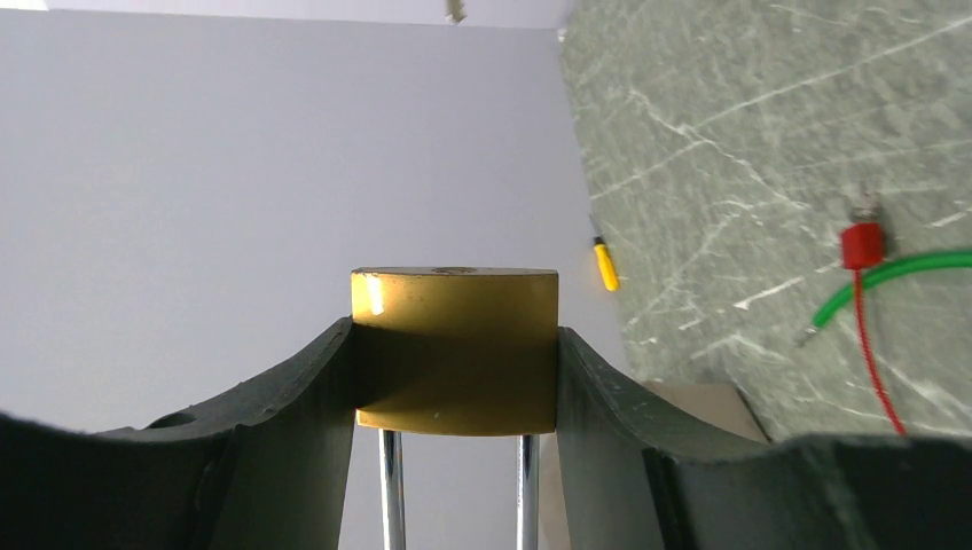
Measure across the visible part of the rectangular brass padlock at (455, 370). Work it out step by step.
Physical size: about 4.5 cm
Edge pixels: (455, 268), (455, 434)
Size in the image = 434 - 268 = 166 px
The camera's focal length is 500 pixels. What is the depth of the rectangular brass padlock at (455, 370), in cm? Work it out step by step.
Depth = focal length * physical size / size in the image = 500 * 4.5 / 166 = 13.6 cm
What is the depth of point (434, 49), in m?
0.923
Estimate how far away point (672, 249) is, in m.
0.663
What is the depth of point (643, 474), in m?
0.063
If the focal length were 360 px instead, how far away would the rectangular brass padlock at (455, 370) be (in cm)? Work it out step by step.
Depth = focal length * physical size / size in the image = 360 * 4.5 / 166 = 9.8 cm
